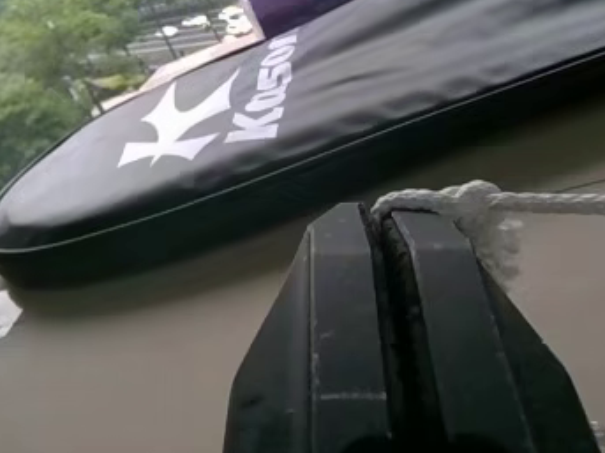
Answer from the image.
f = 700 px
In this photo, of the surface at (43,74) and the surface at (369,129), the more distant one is the surface at (43,74).
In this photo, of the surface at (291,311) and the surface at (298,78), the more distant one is the surface at (298,78).
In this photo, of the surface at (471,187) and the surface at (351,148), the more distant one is the surface at (351,148).
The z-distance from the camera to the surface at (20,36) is 50 inches.
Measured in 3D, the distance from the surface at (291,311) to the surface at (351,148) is 8 inches.
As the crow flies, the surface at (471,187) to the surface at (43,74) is 53 inches.
